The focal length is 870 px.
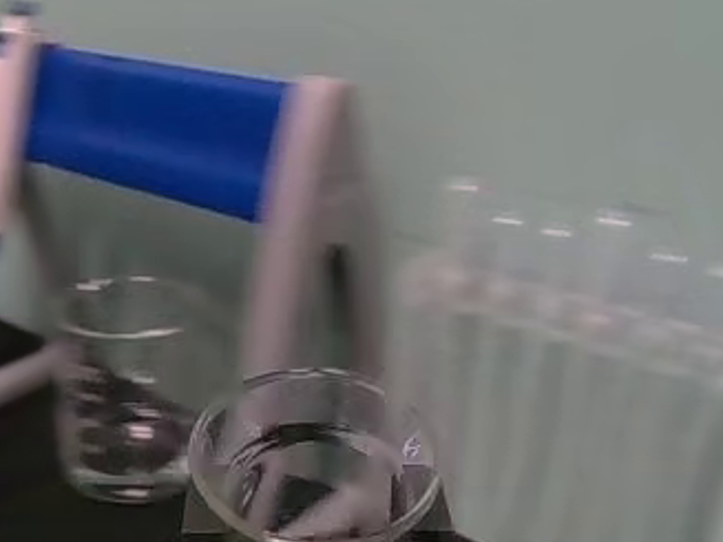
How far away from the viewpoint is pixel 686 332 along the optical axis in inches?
14.83

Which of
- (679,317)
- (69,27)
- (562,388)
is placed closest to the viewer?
(679,317)

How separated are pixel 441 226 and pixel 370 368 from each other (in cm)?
8.9

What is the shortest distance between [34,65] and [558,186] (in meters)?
0.299

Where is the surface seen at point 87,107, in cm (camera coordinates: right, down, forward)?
(-15.2, -9.1, 46.7)

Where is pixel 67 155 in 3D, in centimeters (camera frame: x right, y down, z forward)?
(-16.6, -6.5, 47.7)

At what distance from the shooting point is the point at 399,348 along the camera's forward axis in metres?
0.431

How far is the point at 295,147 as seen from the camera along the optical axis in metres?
0.391

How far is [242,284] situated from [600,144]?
10.23 inches

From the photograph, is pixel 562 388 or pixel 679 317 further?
pixel 562 388

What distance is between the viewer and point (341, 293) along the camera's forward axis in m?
0.462

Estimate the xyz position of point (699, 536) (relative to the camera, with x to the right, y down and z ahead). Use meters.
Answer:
(0.166, 0.131, 0.455)

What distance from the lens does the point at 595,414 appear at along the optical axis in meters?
0.459

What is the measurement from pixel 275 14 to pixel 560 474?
0.990 ft

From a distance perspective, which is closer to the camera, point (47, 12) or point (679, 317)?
point (679, 317)

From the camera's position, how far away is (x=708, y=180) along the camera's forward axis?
0.401 meters

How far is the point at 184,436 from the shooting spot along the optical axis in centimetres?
55.5

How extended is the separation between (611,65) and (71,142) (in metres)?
0.286

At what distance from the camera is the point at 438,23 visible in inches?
17.63

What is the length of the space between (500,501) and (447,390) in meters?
0.094

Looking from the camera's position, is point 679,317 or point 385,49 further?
point 385,49

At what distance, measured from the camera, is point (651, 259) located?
37.3cm

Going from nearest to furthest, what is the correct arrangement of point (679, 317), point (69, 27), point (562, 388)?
1. point (679, 317)
2. point (562, 388)
3. point (69, 27)
